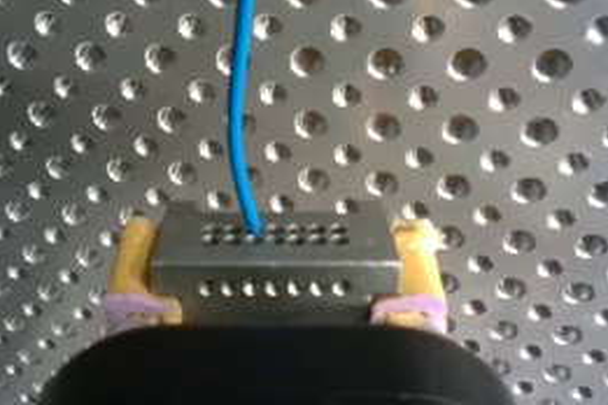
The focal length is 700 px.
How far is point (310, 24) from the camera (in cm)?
17.6
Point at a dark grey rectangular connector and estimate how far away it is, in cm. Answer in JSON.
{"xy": [301, 273], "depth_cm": 11.1}
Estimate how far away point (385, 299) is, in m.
0.113
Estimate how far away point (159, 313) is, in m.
0.114
